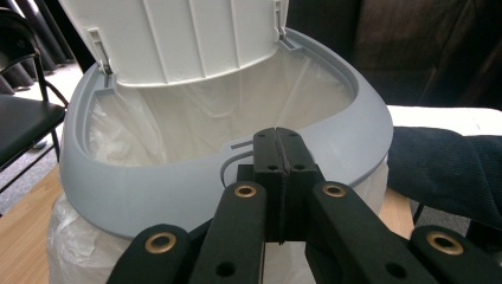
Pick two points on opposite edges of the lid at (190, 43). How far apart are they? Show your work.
Real span: about 15.0 cm
Opposite edges: (85, 43), (275, 43)
Span in pixels = 275 - 85 = 190 px
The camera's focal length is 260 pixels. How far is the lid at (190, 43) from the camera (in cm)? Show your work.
Depth = focal length * real span / span in pixels = 260 * 15.0 / 190 = 20.5 cm
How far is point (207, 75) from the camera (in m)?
0.229
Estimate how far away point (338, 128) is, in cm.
12.8
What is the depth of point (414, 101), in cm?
122.2
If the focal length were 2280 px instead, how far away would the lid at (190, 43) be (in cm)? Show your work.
Depth = focal length * real span / span in pixels = 2280 * 15.0 / 190 = 180.0 cm
